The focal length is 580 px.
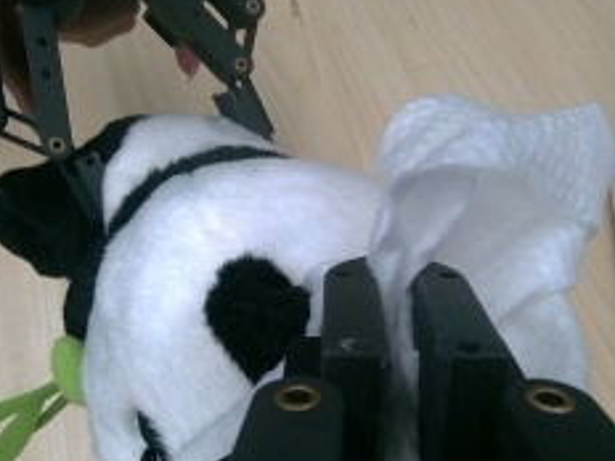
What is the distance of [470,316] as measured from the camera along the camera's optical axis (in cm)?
8.3

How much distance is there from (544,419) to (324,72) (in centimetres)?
36.7

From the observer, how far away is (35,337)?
308mm

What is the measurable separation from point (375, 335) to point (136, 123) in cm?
15.5

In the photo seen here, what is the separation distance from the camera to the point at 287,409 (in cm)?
6.7

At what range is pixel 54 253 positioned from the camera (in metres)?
0.21

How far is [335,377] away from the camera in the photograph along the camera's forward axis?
75 mm

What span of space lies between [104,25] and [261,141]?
0.10 meters

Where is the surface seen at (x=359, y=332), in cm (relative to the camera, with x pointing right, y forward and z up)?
(0.7, 8.0, -1.4)

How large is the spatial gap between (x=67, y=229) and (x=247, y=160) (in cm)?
8.1

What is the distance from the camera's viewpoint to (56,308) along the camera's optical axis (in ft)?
1.04

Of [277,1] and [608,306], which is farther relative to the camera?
[277,1]

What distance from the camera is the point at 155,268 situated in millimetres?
151

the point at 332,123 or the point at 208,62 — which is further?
the point at 332,123

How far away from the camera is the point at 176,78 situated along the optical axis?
0.39 m

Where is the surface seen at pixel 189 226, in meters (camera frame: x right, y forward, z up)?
(-0.031, 0.153, 0.001)

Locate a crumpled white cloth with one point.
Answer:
(491, 184)

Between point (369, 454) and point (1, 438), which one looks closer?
point (369, 454)
